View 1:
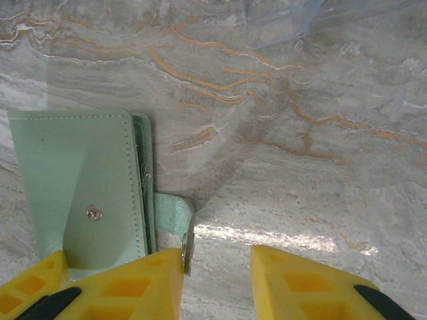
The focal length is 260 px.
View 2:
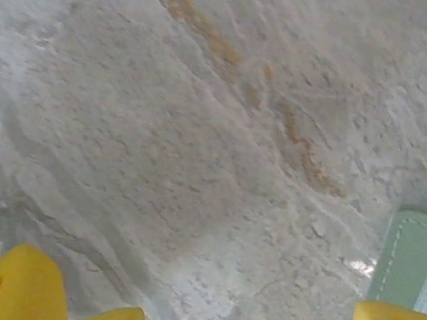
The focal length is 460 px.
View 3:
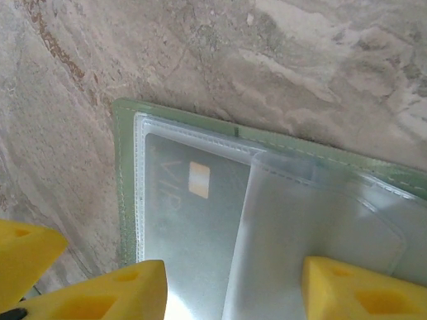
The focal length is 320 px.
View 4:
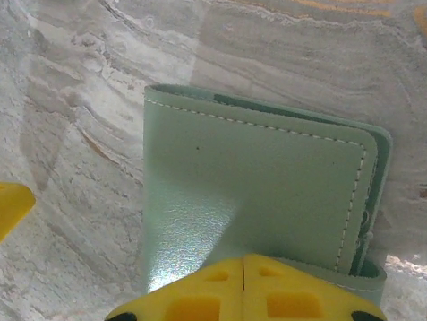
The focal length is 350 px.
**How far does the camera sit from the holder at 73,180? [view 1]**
5.2 inches

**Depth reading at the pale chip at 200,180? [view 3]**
4.4 inches

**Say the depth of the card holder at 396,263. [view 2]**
5.3 inches

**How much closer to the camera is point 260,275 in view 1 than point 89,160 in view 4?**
3.3 inches

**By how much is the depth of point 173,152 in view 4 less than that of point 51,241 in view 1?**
1.5 inches

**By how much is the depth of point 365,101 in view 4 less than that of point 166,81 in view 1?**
1.2 inches

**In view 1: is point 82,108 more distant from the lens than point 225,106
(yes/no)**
yes

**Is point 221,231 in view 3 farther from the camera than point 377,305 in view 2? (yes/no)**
yes

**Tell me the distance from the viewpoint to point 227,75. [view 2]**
6.1 inches

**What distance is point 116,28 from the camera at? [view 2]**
7.0 inches

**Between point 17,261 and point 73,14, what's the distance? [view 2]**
4.7 inches

